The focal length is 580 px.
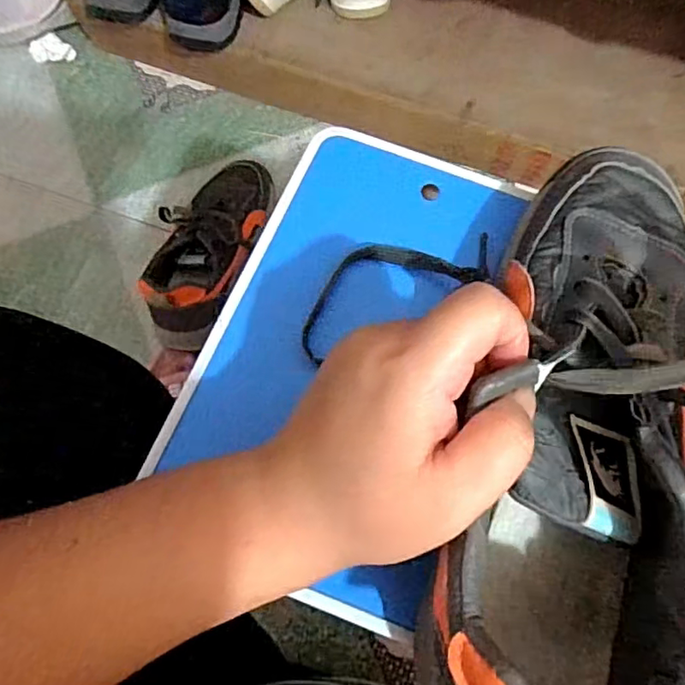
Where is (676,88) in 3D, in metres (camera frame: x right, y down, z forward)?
(0.443, -0.336, 0.703)

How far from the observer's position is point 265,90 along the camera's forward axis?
835 millimetres

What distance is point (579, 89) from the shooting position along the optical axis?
0.739 metres

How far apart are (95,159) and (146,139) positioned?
76 mm

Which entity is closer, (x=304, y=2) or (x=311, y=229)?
(x=311, y=229)

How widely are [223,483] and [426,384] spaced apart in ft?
0.280

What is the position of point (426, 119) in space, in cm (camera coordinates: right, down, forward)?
(10.9, -28.5, 71.6)

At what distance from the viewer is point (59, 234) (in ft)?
2.684

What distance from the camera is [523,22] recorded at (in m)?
0.760

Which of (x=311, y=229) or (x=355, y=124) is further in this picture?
(x=355, y=124)

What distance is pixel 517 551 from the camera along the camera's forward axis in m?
0.250

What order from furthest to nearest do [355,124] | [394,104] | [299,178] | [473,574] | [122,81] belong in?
[122,81]
[355,124]
[394,104]
[299,178]
[473,574]

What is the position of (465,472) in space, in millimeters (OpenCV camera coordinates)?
(38, 39, 177)

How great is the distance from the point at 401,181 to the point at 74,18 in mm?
764

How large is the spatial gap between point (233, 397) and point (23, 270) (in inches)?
25.12

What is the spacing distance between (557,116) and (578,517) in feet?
2.199

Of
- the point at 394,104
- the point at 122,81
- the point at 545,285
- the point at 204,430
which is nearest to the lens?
the point at 545,285

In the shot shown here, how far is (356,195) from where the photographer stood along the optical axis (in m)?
0.328

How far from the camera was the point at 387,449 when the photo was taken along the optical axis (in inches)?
7.15

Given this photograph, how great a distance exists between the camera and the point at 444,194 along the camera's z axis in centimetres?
32.6

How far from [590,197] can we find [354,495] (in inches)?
7.17

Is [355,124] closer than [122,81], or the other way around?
[355,124]

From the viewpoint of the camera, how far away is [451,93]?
730 mm
